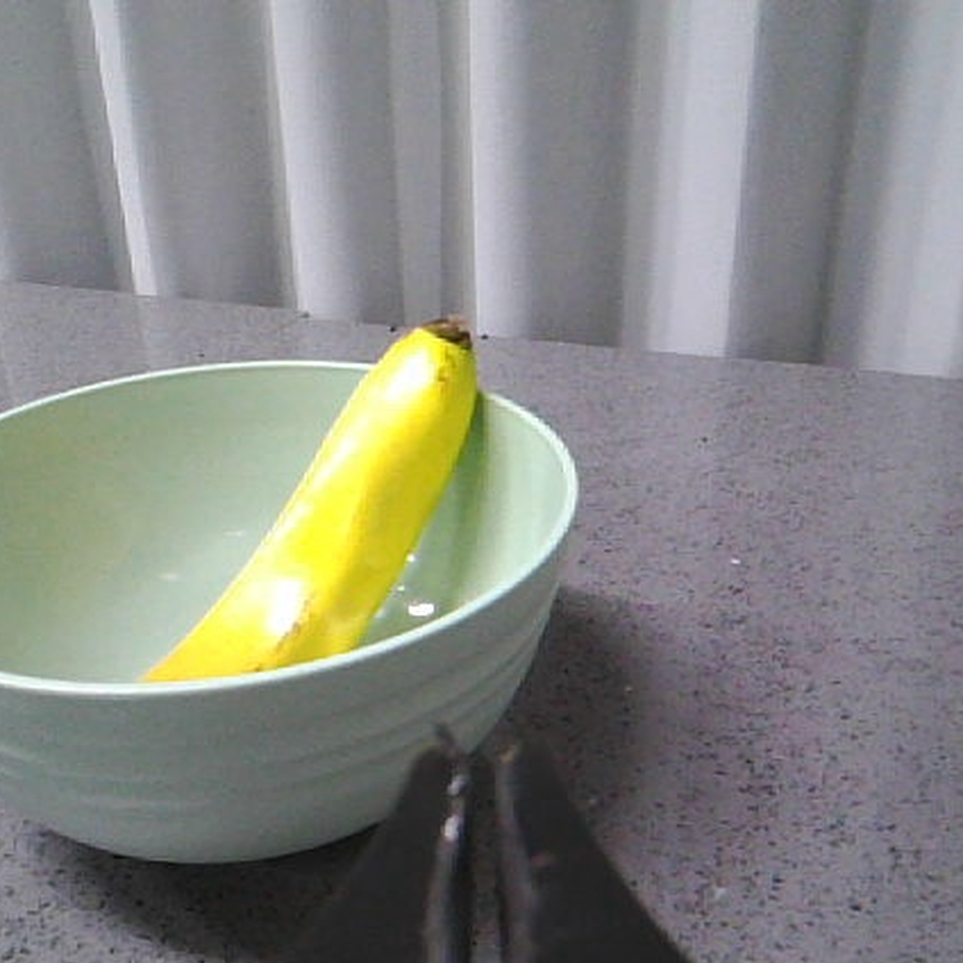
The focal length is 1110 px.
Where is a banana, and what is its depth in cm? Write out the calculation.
Location: (300, 603)
Opposite edges: (294, 494), (400, 572)
Size in pixels = sqrt((400 - 294)^2 + (572 - 494)^2) = 132 px
Actual size: about 4.1 cm
Depth = focal length * actual size / size in pixels = 1110 * 4.1 / 132 = 34.5 cm
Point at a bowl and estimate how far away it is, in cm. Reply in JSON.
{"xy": [53, 546], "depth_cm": 37.0}
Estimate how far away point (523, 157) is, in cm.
67.6
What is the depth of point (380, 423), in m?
0.347
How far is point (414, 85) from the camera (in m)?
0.694
